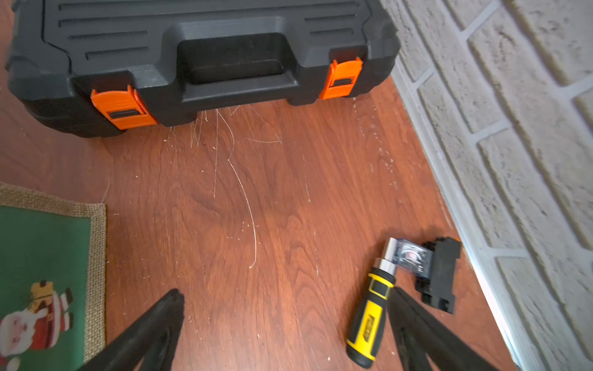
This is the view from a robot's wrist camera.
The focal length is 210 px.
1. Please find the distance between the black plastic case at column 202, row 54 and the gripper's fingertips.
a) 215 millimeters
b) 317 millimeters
a)
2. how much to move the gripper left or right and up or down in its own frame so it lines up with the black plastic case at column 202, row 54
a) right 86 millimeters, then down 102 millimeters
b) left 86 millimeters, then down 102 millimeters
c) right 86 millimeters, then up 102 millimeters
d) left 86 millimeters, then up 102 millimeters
d)
